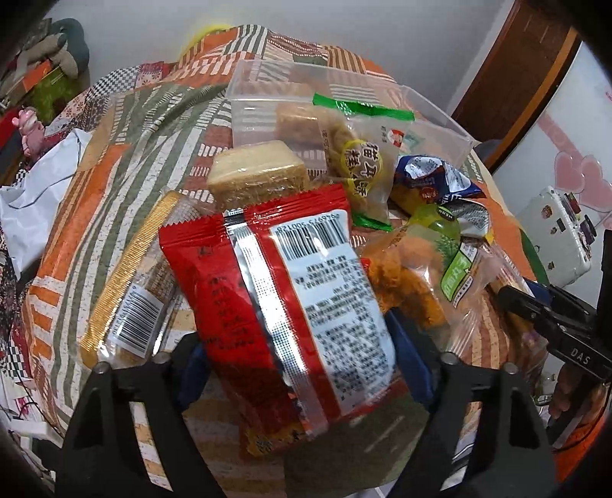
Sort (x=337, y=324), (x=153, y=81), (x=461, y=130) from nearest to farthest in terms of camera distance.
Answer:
1. (x=337, y=324)
2. (x=461, y=130)
3. (x=153, y=81)

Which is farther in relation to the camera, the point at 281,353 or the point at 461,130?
the point at 461,130

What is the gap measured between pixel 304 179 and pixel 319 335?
0.08 meters

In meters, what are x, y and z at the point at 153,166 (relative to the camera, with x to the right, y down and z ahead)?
(-0.148, -0.078, 0.183)

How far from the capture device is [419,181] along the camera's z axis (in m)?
0.17

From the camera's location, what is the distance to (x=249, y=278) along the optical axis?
0.08 m

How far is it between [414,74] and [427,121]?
6.061ft

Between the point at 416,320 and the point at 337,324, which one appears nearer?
the point at 337,324

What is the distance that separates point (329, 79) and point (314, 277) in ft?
0.96

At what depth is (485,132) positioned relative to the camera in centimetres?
141.8

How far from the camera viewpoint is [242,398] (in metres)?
0.07

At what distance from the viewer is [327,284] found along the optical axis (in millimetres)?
87

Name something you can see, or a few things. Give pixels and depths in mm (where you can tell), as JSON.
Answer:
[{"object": "white bag", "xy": [34, 192]}, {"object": "red snack packet", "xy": [275, 291], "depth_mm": 81}, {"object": "clear plastic container", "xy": [344, 88]}, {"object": "orange snack bag", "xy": [406, 276], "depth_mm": 109}, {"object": "white box", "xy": [555, 234]}, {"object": "gold-edged pack", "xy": [130, 291], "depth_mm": 87}]

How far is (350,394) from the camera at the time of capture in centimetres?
7.5

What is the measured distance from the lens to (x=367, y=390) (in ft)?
0.26

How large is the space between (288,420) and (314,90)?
0.34 m

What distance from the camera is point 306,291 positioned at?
84 millimetres

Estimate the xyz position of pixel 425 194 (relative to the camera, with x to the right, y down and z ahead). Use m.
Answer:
(0.098, -0.044, 0.173)
